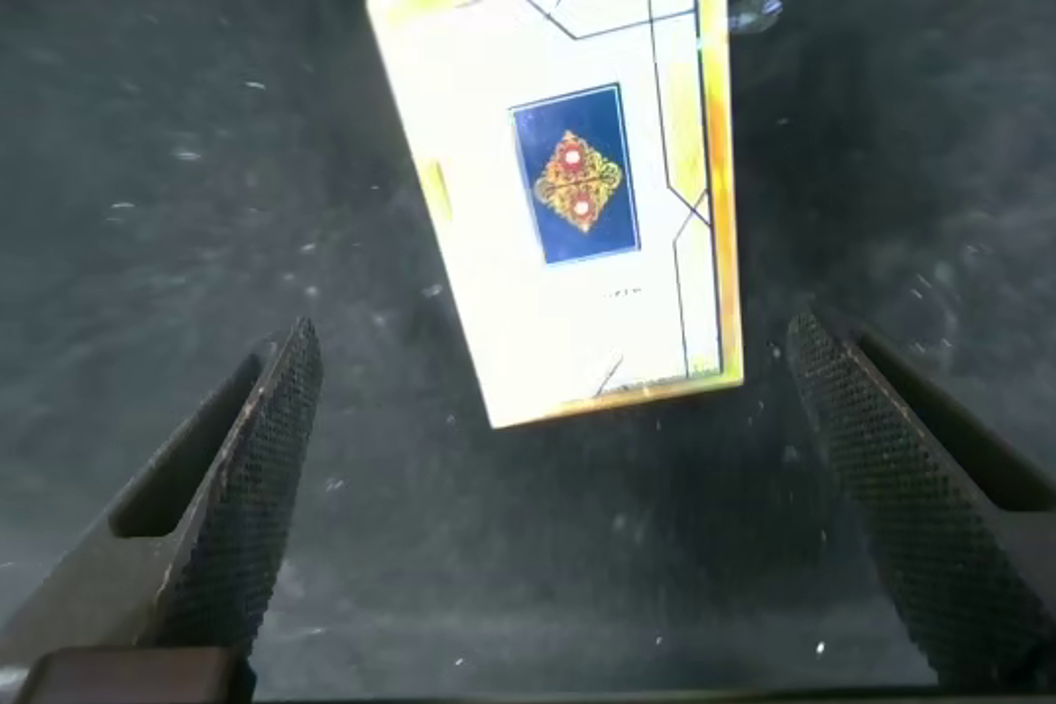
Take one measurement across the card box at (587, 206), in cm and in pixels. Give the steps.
True size ≈ 6.1 cm
Endpoints: (432, 213), (733, 200)
Size in the image = √((733 − 432)² + (213 − 200)²) = 301 px
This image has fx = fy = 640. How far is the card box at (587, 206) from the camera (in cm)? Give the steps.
Depth = focal length × true size ÷ size in the image = 640 × 6.1 ÷ 301 = 13.0 cm
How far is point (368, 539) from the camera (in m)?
0.195
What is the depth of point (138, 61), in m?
0.131
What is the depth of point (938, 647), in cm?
8.0
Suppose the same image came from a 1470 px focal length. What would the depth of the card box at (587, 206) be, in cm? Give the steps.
Depth = focal length × true size ÷ size in the image = 1470 × 6.1 ÷ 301 = 29.8 cm
